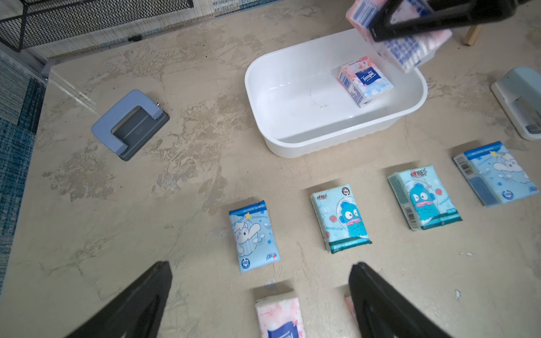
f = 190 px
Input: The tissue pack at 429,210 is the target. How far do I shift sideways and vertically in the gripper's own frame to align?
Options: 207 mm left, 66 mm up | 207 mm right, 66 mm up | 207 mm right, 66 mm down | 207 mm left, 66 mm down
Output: 207 mm right, 66 mm down
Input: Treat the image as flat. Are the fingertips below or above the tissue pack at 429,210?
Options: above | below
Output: below
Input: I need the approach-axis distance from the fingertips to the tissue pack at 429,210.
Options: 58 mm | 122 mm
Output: 122 mm
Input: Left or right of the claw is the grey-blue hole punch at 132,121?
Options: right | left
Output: left
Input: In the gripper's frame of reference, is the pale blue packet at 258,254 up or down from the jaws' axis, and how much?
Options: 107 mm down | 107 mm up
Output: 107 mm down
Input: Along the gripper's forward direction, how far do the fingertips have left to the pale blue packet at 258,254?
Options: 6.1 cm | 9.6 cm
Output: 9.6 cm
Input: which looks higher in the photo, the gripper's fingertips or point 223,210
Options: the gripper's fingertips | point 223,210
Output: point 223,210
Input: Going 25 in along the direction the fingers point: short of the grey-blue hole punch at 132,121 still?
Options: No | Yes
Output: No
